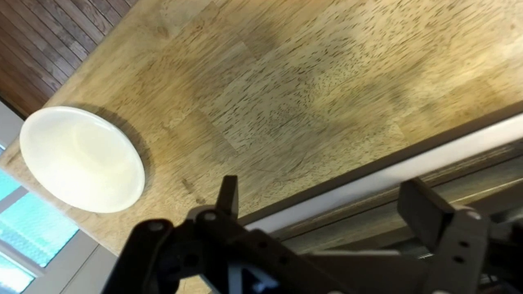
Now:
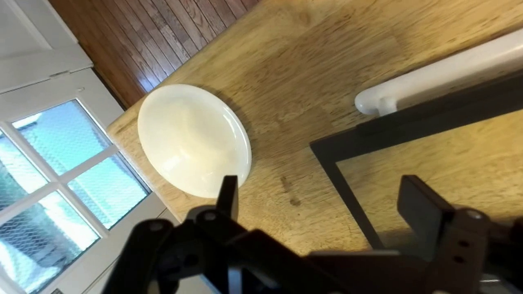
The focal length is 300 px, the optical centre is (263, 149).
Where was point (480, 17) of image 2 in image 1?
[303, 19]
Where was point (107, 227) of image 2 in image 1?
[42, 265]
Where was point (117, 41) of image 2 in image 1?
[22, 63]
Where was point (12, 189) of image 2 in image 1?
out of view
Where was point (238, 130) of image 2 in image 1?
[124, 143]
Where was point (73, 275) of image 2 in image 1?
out of view
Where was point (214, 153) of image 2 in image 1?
[111, 168]
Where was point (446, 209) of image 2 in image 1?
on the gripper
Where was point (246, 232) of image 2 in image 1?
on the gripper
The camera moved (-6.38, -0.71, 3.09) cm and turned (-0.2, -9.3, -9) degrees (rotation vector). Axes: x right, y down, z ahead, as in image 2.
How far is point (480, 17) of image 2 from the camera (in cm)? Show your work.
Same point in image 1: (303, 19)
Lens distortion: small
Without the rotation = (303, 19) rotated by (0.2, 9.3, 9) degrees = (375, 24)
Parallax in x = 375 − 480 = -105 px
Pixels from centre = 375 − 263 = 112 px
Depth = (focal length × move right − pixels from centre × move ahead) / parallax = (300 × (-6.38) − 112 × 3.09) / (-105) = (-1914 − 346.08) / (-105) = -2260.08 / (-105) = 21.5 cm
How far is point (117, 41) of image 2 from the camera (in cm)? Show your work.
Same point in image 1: (22, 63)
Lens distortion: small
Without the rotation = (22, 63) rotated by (0.2, 9.3, 9) degrees = (107, 41)
Parallax in x = 107 − 117 = -10 px
Pixels from centre = 107 − 263 = -156 px
Depth = (focal length × move right − pixels from centre × move ahead) / parallax = (300 × (-6.38) − (-156) × 3.09) / (-10) = (-1914 − (-482.04)) / (-10) = -1431.96 / (-10) = 143.2 cm
